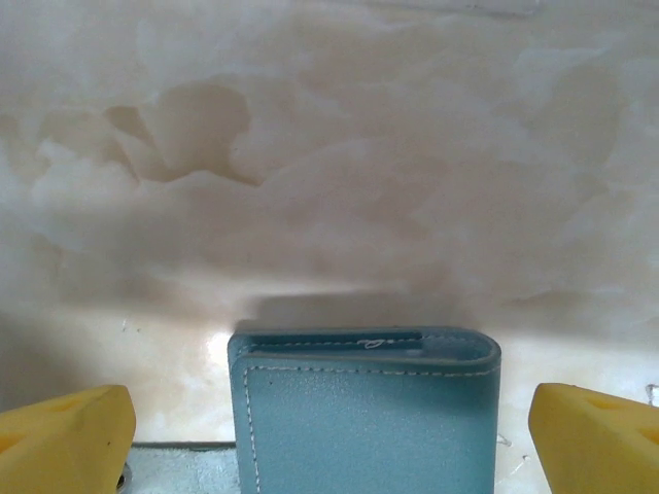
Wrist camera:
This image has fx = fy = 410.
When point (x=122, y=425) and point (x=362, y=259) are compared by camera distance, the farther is point (x=362, y=259).
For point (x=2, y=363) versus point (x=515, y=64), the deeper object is point (x=2, y=363).
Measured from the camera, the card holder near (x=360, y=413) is 10.4 cm away.
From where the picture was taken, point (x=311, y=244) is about 11.6 cm away.
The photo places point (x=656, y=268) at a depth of 11.2 cm.
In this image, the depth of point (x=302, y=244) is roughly 11.6 cm.
